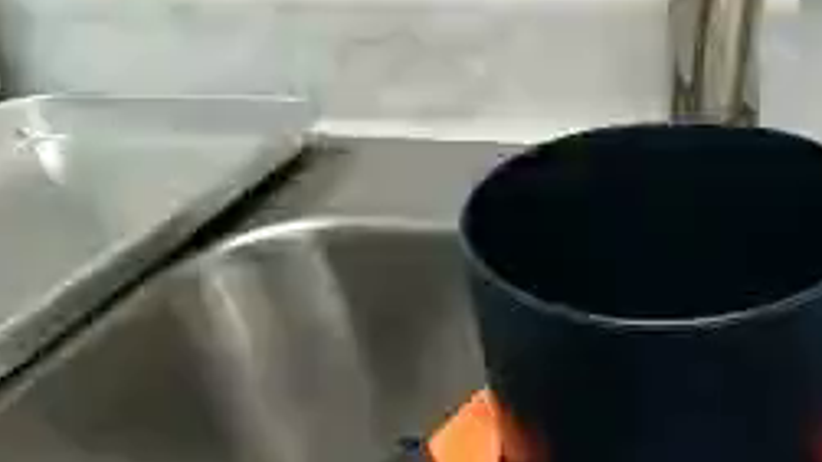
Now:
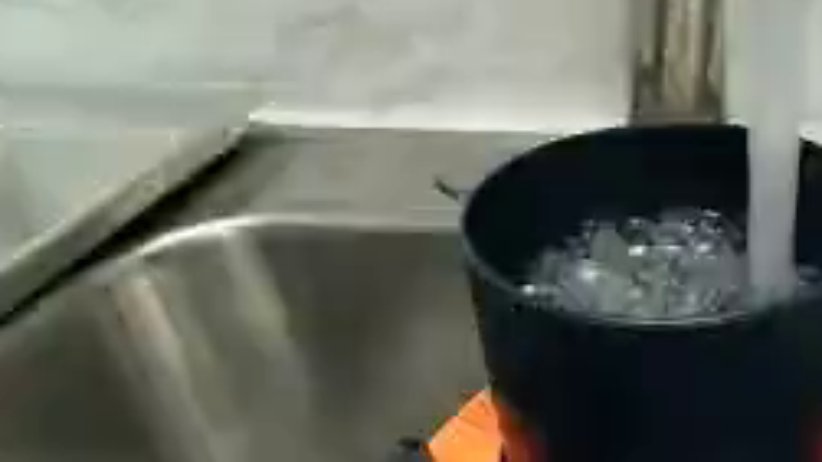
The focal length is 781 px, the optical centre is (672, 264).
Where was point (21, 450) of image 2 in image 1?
[111, 429]
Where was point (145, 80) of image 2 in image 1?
[211, 93]
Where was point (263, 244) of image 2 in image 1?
[327, 245]
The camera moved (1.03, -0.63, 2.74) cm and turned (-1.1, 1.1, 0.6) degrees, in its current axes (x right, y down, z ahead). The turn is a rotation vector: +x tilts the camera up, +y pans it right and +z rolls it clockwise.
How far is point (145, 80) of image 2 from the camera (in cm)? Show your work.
Match in image 1: (211, 93)
Lens distortion: small
With the camera's turn undone = (211, 93) rotated by (1.1, -1.1, -0.6) degrees = (187, 80)
Parallax in x = 187 - 145 = 42 px
Pixels from centre = 187 - 672 = -485 px
Depth = (focal length * move right - pixels from centre * move ahead) / parallax = (781 * 1.03 - (-485) * 2.74) / 42 = (804.43 - (-1328.9)) / 42 = 2133.33 / 42 = 50.8 cm
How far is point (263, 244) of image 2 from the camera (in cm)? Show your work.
Match in image 1: (327, 245)
Lens distortion: small
With the camera's turn undone = (327, 245) rotated by (1.1, -1.1, -0.6) degrees = (308, 233)
Parallax in x = 308 - 263 = 45 px
Pixels from centre = 308 - 672 = -364 px
Depth = (focal length * move right - pixels from centre * move ahead) / parallax = (781 * 1.03 - (-364) * 2.74) / 45 = (804.43 - (-997.36)) / 45 = 1801.79 / 45 = 40.0 cm
